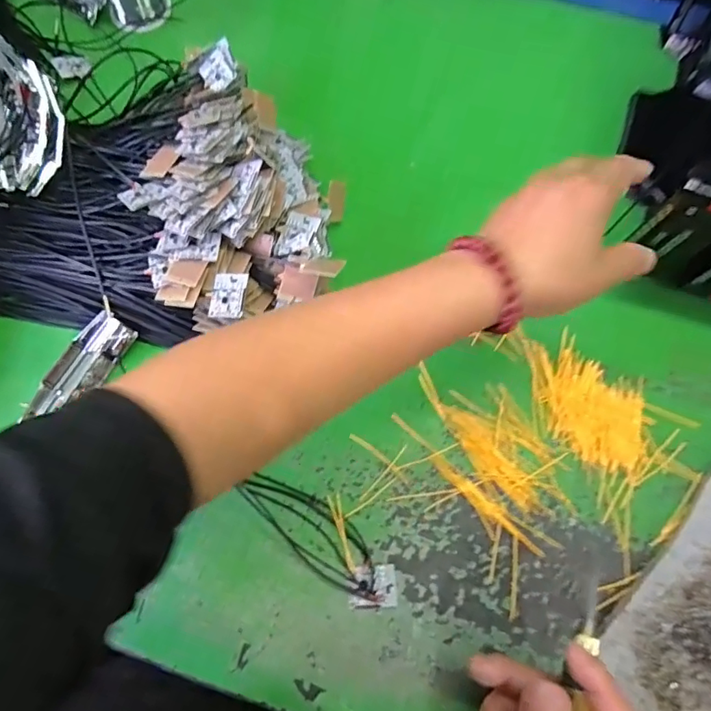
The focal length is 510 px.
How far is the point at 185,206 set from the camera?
346 millimetres

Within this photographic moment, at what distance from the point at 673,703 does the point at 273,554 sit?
0.834 feet

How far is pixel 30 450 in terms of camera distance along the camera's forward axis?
0.192m

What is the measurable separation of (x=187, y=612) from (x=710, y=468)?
374 mm

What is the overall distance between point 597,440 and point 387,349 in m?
0.221

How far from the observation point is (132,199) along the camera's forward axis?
1.159 feet

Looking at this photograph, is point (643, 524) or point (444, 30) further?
point (444, 30)

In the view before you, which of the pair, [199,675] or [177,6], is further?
[177,6]

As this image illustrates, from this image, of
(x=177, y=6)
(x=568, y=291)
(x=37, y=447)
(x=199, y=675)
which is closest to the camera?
(x=37, y=447)

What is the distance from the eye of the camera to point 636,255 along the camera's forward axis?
0.307 metres

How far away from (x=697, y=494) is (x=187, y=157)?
0.432 metres

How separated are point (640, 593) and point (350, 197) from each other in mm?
356

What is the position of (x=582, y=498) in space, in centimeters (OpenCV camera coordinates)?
(15.6, 10.0, 38.0)

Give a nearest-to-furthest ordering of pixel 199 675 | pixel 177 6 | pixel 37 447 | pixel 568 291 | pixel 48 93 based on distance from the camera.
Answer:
pixel 37 447, pixel 568 291, pixel 199 675, pixel 48 93, pixel 177 6

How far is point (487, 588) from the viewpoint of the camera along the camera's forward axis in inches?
14.11

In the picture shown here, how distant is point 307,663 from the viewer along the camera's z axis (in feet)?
1.103

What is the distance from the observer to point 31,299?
390 millimetres

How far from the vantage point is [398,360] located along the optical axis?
0.256 m

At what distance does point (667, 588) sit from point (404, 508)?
0.169m

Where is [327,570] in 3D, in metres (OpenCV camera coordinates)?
(-0.021, 0.146, 0.352)

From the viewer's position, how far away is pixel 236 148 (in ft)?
1.200

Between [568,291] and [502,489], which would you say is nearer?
[568,291]

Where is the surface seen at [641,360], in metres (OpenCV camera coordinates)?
(0.216, 0.003, 0.418)
